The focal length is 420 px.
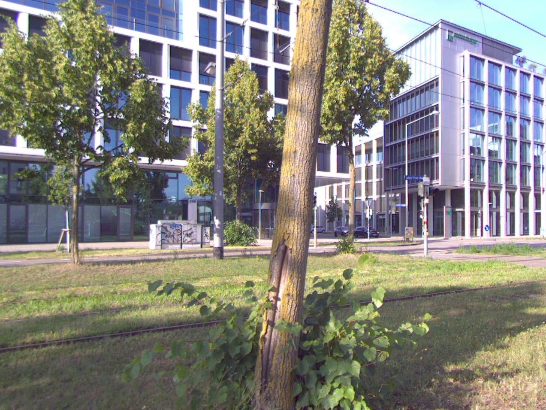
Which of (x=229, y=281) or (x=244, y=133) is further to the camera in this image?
(x=244, y=133)

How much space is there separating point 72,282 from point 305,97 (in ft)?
28.1

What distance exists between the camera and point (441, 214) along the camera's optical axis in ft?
183

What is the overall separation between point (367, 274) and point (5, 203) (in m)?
32.5

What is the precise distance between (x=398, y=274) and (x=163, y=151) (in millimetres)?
7764

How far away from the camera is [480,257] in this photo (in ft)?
49.3

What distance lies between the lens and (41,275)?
10.3 meters

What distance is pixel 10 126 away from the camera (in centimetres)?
1094

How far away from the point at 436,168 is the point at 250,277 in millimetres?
52255

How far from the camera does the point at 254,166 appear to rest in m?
27.9

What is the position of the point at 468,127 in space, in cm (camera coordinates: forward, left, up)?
(5858, -2715, 1029)

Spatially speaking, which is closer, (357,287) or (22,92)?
(357,287)

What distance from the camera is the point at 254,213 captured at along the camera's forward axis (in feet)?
174

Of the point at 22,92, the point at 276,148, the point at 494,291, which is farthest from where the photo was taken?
the point at 22,92

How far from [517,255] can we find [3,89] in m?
17.2

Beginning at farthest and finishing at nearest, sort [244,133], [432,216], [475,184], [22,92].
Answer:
[432,216], [475,184], [244,133], [22,92]

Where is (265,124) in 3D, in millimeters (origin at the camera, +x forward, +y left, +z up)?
(28120, 479, 5123)

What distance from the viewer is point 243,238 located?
25.9 meters

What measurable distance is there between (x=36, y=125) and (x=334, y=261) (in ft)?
32.1

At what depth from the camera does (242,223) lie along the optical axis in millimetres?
25952

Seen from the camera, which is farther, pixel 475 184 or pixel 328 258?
pixel 475 184

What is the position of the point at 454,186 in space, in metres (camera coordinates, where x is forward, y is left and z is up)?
(62.59, -26.98, 2.67)

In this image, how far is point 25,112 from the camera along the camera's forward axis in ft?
37.5
